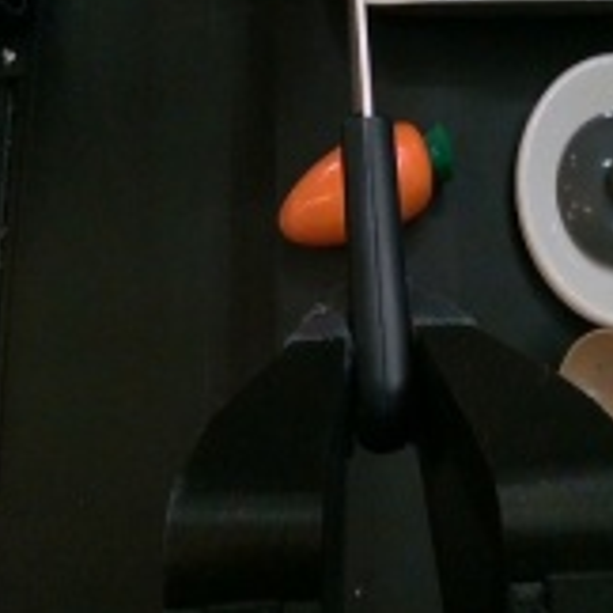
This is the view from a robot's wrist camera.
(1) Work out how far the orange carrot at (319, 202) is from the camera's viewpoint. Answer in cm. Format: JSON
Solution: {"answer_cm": 32.5}
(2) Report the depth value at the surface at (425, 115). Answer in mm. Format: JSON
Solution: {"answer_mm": 357}
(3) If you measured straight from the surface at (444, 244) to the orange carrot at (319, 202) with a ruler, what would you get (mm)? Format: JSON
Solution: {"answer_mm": 77}
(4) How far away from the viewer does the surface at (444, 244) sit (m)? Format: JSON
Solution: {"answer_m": 0.341}
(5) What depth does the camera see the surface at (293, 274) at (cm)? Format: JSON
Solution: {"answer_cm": 35.8}
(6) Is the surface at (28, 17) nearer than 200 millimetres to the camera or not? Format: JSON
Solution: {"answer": false}
